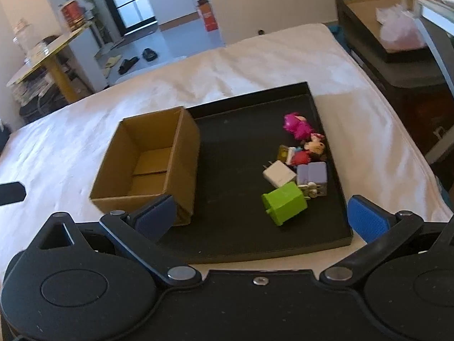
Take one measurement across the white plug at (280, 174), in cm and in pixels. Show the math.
Physical size ≈ 3.8 cm
Opposite edges: (271, 184), (288, 167)
Apparent size = √((288 − 271)² + (184 − 167)²) = 24 px
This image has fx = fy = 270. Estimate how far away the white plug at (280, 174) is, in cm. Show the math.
Depth = focal length × physical size / apparent size = 270 × 3.8 / 24 = 42.8 cm
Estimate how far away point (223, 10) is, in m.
1.589
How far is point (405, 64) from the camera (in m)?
0.591
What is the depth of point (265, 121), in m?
0.525
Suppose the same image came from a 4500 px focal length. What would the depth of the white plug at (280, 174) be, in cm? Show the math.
Depth = focal length × physical size / apparent size = 4500 × 3.8 / 24 = 712.5 cm
